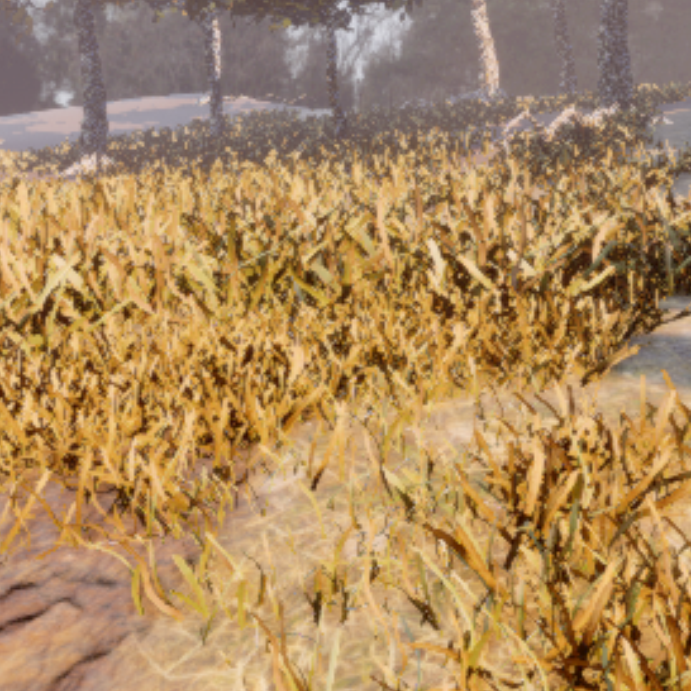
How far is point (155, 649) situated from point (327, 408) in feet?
6.54

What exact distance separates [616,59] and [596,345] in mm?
32021

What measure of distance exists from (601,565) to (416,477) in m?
1.05

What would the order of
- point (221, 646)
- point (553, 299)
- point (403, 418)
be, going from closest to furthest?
point (221, 646) < point (403, 418) < point (553, 299)

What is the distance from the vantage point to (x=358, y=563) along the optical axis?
3906mm

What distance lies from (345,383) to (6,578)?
2.22 m

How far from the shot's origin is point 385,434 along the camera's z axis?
4.70 m

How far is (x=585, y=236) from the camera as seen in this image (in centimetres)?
1127

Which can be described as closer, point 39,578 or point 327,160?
point 39,578

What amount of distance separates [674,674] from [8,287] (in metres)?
7.28

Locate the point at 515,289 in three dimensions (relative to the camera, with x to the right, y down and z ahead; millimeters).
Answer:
(1582, -558, 7371)

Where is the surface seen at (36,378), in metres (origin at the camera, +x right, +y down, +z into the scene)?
(-2.18, 0.16, 6.16)

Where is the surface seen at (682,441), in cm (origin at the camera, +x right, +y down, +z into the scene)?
(183, 48, 441)

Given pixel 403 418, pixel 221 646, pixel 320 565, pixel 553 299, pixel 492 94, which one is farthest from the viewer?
pixel 492 94

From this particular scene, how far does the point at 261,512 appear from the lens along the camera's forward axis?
14.6 ft

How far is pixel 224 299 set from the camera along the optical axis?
8.10m

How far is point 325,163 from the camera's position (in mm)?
30383

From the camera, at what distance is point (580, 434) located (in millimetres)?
4307

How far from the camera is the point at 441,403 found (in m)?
5.57

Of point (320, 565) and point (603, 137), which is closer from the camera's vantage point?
point (320, 565)

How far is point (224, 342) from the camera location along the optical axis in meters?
6.23

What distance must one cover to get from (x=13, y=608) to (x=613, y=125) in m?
31.3
